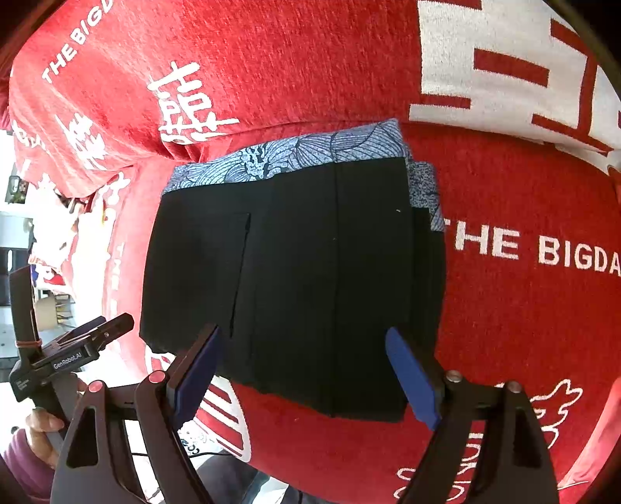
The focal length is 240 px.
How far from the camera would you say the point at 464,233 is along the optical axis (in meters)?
0.167

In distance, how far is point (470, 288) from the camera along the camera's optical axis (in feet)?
0.526

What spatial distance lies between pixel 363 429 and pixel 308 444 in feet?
0.221

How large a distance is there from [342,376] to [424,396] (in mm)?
66

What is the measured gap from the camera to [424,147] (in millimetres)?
187

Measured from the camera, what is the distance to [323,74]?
6.20 inches

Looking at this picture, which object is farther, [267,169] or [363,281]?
[267,169]

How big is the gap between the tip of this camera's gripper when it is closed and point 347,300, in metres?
0.029

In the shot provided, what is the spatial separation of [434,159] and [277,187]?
14.7cm

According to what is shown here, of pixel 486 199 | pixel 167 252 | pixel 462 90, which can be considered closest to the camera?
pixel 462 90

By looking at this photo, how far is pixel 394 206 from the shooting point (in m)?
0.127

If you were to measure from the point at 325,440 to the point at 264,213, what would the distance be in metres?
0.225

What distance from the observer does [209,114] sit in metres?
0.232

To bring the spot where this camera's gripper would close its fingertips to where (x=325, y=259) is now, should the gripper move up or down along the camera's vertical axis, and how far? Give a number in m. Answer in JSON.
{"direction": "up", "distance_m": 0.040}

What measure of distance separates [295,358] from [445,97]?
0.239m

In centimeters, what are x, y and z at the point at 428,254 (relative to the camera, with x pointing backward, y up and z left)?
(-13.5, 0.7, -7.7)

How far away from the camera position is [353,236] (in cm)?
13.7

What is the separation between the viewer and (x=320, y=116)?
20.7 centimetres

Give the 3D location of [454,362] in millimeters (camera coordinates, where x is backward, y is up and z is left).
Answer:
(-157, -80, -123)

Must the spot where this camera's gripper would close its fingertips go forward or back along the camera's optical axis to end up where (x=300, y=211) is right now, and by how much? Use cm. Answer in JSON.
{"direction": "forward", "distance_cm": 2.8}

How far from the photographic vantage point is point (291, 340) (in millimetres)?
148

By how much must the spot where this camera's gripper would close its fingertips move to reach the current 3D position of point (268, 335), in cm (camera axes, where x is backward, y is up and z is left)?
(-2.8, -1.1, 2.6)

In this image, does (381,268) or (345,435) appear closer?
(381,268)

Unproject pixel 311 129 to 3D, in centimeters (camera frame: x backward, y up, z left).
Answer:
(-25.1, 16.2, -0.8)

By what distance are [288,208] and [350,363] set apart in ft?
0.360

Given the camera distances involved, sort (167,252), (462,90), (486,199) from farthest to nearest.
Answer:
1. (167,252)
2. (486,199)
3. (462,90)

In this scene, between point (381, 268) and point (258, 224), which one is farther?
point (258, 224)
